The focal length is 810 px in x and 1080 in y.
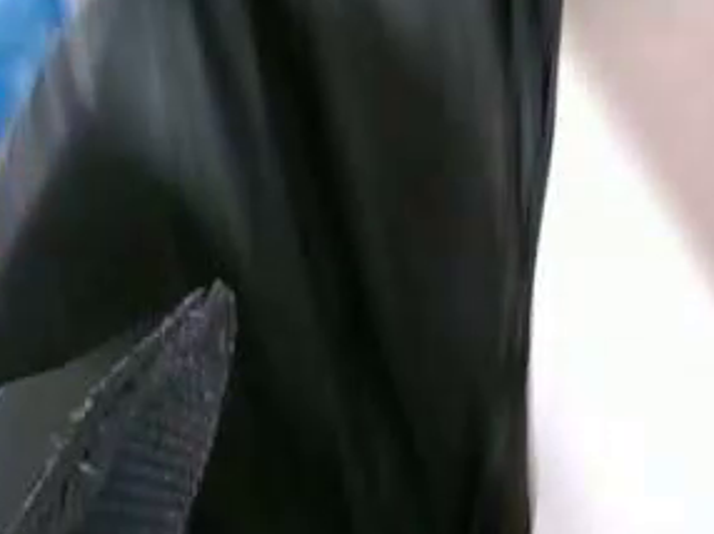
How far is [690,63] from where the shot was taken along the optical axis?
496 millimetres

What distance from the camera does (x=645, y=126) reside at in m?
0.532

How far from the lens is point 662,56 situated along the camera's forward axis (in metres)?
0.503

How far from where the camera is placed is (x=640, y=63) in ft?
1.685

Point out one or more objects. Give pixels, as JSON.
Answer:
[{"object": "bag", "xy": [335, 198]}, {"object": "bin", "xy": [647, 522]}]
